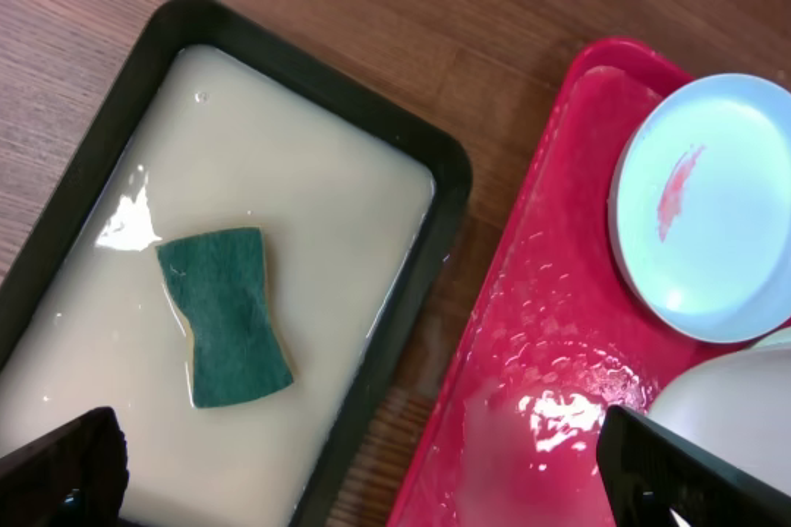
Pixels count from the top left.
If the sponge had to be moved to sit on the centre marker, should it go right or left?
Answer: right
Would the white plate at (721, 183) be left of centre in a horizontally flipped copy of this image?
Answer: yes
